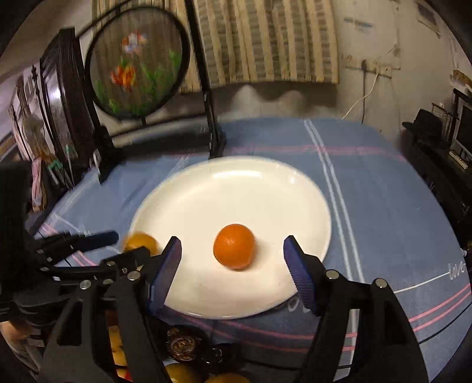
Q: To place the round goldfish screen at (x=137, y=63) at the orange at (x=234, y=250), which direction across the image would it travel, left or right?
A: right
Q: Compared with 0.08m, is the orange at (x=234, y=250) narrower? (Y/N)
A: Y
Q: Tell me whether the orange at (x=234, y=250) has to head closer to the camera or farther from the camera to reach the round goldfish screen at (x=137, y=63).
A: farther
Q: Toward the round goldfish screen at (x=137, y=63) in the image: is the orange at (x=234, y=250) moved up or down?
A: up
